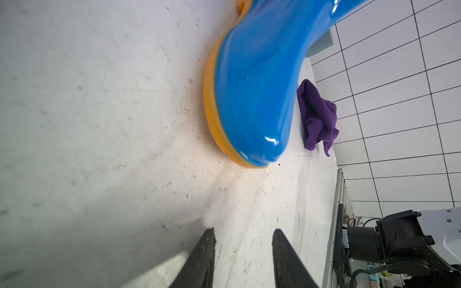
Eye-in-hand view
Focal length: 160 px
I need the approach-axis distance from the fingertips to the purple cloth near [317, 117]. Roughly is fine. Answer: 0.23 m.
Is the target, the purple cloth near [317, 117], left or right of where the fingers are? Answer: Right.
